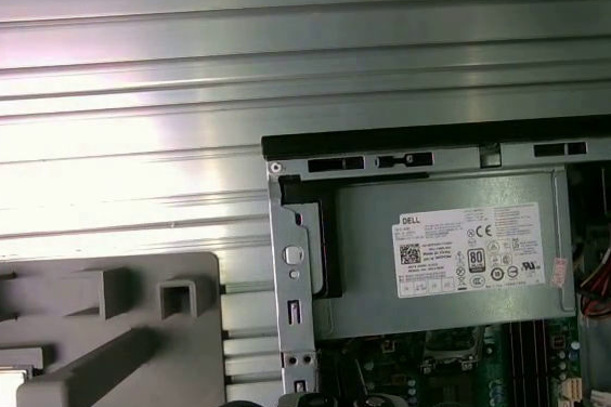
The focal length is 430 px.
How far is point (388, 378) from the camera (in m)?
0.359
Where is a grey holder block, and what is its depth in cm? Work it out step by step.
Position in the image: (113, 280)
Opposite edges: (98, 270), (100, 317)
Size in the image = sqrt((100 - 98)^2 + (317 - 270)^2) = 47 px
True size ≈ 3.6 cm
Depth = focal length * true size / size in the image = 430 * 3.6 / 47 = 32.9 cm
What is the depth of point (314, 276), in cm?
20.4
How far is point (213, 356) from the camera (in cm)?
36.8
